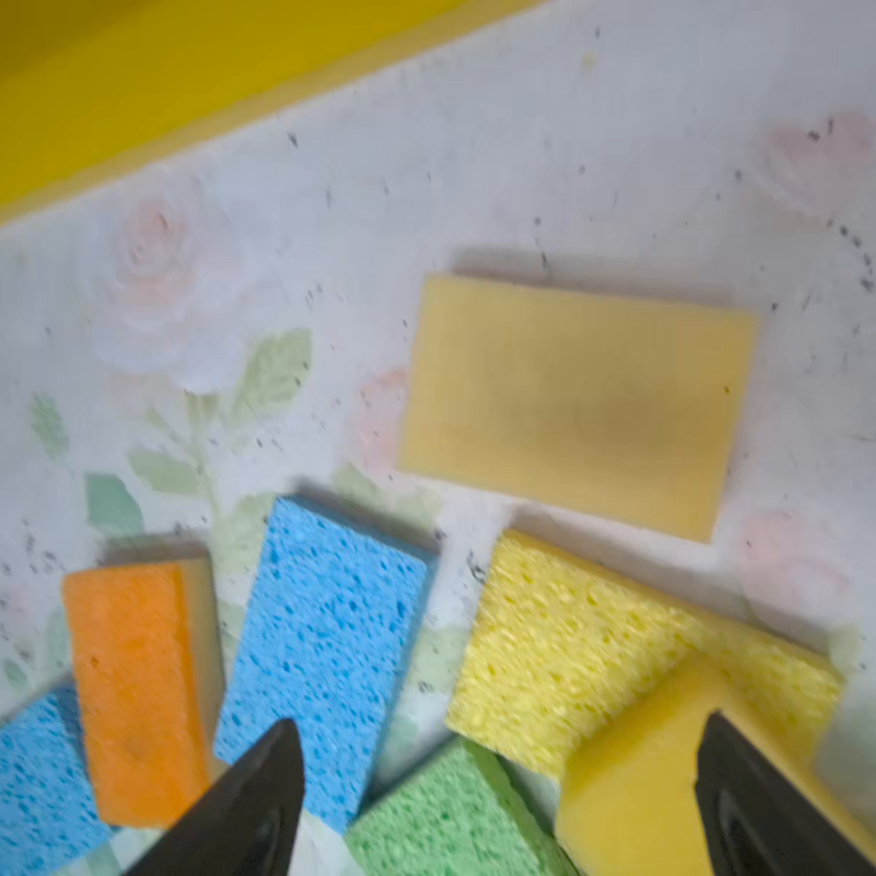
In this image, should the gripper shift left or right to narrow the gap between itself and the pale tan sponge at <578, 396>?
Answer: Right.
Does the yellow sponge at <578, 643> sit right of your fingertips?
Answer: Yes.
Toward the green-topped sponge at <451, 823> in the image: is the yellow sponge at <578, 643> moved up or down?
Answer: Down.
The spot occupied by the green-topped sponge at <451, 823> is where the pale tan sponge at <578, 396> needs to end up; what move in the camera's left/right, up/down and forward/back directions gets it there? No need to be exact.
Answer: 5 centimeters left, 15 centimeters down, 2 centimeters forward.
